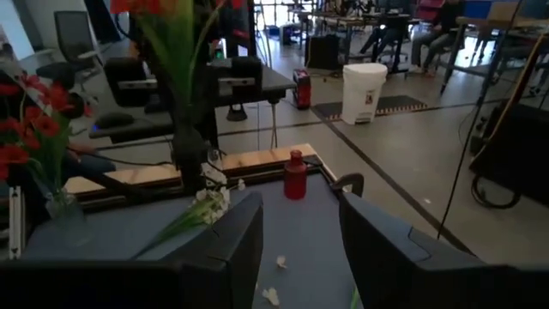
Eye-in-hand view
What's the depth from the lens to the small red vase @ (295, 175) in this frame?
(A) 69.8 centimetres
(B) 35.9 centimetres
(A)
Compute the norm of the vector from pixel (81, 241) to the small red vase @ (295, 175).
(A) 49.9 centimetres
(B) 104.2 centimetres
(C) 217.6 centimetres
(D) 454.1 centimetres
(A)
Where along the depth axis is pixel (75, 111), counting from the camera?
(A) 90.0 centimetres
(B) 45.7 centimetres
(B)
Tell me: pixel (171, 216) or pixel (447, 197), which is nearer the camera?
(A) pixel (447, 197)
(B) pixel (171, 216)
(B)
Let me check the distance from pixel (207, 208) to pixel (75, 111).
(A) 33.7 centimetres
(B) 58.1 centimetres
(A)
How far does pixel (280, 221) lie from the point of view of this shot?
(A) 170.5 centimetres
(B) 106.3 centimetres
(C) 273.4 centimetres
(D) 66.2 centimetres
(D)
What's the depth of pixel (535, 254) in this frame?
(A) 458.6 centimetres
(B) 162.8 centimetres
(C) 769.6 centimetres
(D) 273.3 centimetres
(B)
